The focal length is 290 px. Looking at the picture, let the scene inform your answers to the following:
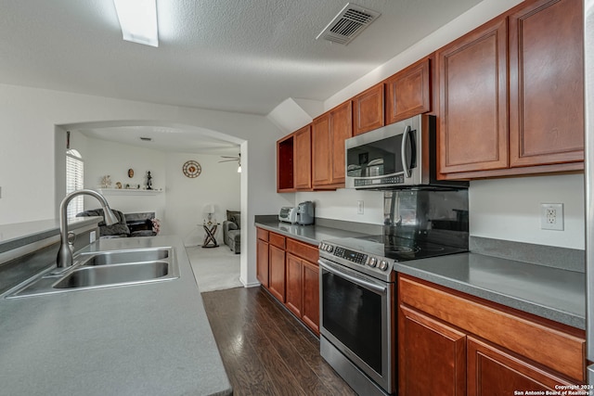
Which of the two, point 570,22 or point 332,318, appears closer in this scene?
point 570,22

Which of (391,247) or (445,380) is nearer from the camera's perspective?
(445,380)

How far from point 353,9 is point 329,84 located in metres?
1.26

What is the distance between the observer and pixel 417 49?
7.33 feet

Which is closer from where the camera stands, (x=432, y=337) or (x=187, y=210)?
(x=432, y=337)

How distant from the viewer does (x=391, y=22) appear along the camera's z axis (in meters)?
1.95

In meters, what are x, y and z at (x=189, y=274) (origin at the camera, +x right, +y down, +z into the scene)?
(-0.52, 0.37, 1.37)

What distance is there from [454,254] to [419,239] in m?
0.39

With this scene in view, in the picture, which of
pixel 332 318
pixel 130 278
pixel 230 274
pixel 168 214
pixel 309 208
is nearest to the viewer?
pixel 130 278

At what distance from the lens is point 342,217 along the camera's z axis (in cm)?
316

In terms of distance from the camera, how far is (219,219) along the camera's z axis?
7.64 m

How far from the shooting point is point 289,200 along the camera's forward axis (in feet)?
13.9

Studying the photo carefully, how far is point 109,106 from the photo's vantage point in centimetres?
331

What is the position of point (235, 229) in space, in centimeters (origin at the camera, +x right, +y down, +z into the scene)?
(-147, 75, 680)

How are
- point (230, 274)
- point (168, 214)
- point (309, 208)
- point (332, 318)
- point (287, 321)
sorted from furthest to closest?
1. point (168, 214)
2. point (230, 274)
3. point (309, 208)
4. point (287, 321)
5. point (332, 318)

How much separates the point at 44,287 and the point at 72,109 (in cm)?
283

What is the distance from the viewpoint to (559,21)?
117 cm

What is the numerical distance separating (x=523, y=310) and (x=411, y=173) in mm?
904

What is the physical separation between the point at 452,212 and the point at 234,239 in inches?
198

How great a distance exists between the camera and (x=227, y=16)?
1.87 metres

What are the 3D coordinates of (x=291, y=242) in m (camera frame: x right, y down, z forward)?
(-0.05, 0.45, 2.86)

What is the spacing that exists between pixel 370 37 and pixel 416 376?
2213 mm

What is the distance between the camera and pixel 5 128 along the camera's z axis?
116 inches
